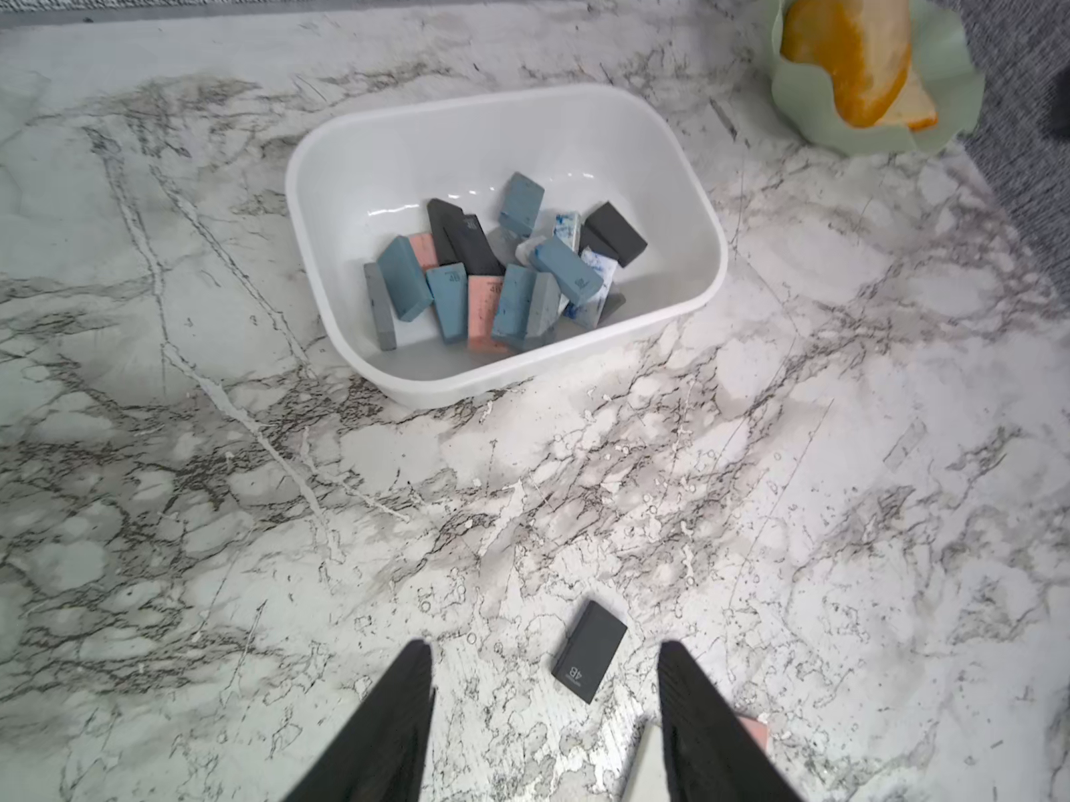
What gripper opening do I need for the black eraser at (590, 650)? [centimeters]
About 2.7 centimeters, judging by the image.
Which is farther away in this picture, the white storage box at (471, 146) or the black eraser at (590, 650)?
My answer is the white storage box.
